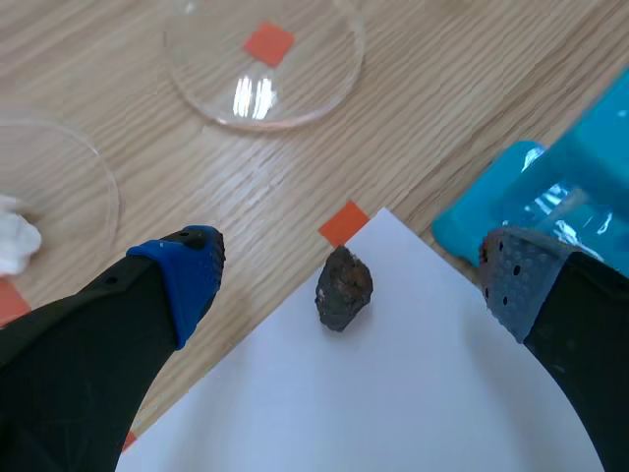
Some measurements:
**Question:** How wide should I open the fingers to get around the mineral @ <343, 287>?
**Answer:** About 2.2 centimeters

**Question:** Next, the distance between the white paper @ <373, 414> and the empty dish @ <319, 50>.
**Answer:** About 15.7 centimeters

**Question:** Find the depth of the empty dish @ <319, 50>.
**Answer:** About 18.0 centimeters

